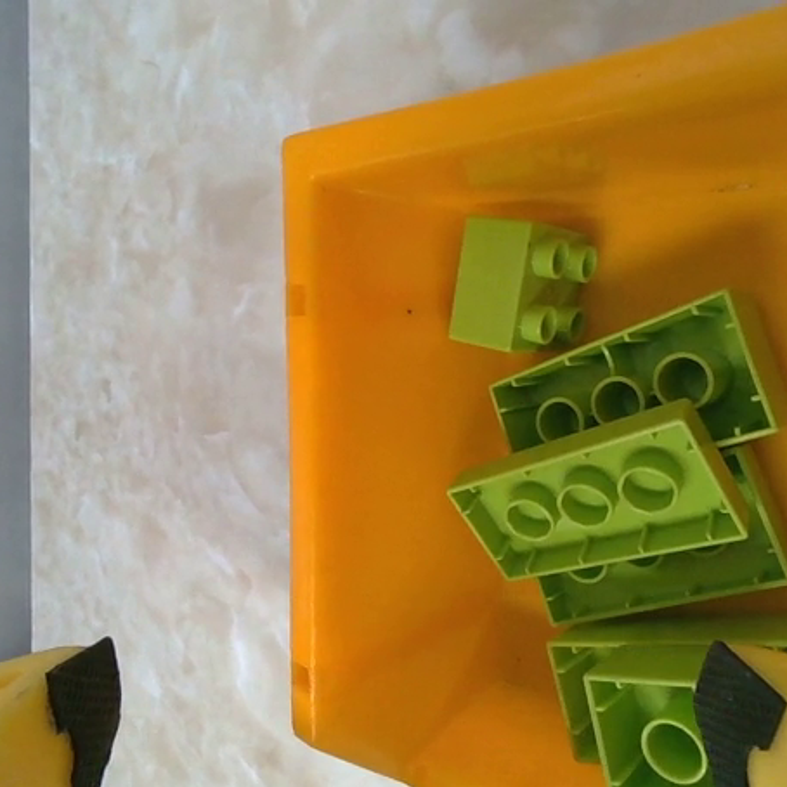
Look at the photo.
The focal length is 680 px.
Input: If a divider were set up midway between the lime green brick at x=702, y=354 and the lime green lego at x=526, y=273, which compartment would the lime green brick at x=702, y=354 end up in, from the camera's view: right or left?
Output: right
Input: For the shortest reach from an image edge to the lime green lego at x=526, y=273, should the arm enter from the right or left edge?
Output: right
